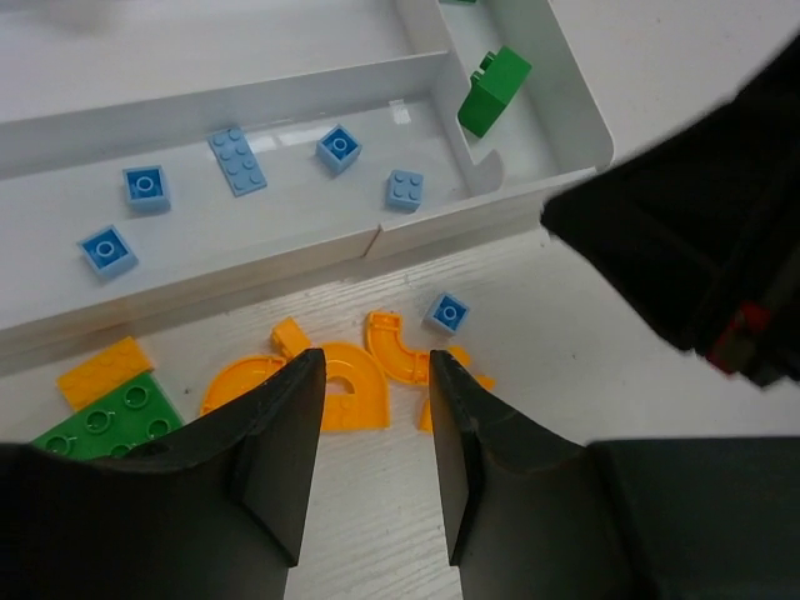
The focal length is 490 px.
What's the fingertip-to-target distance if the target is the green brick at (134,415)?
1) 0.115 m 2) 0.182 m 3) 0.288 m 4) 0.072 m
1
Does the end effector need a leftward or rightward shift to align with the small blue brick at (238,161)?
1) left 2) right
1
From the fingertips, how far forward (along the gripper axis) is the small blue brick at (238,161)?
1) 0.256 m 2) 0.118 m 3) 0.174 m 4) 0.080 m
2
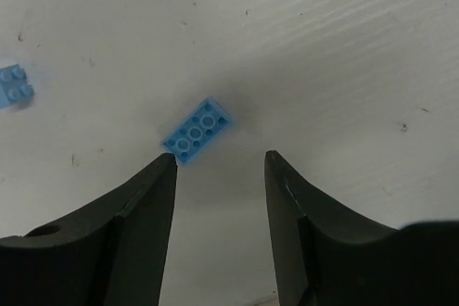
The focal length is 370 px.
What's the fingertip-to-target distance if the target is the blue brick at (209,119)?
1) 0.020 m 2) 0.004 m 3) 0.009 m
1
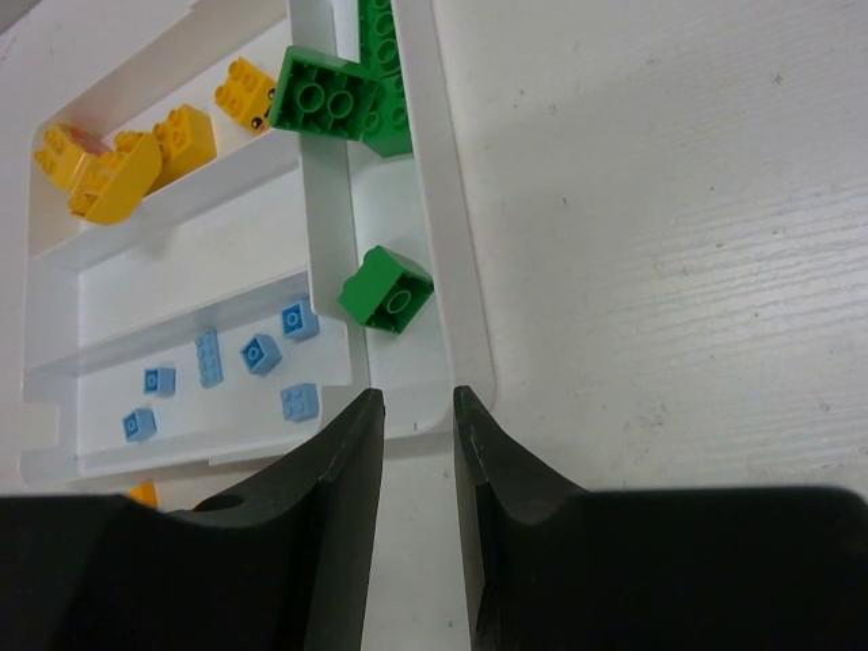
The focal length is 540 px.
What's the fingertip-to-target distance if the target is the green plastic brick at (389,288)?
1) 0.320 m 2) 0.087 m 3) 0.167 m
2
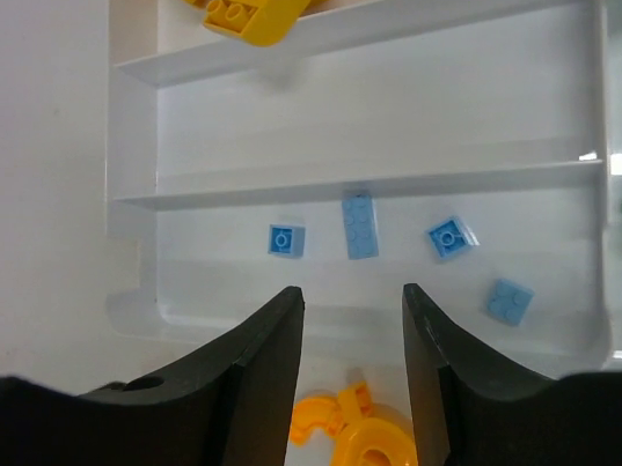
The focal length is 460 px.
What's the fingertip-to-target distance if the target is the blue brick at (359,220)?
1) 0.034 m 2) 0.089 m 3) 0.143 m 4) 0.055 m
2
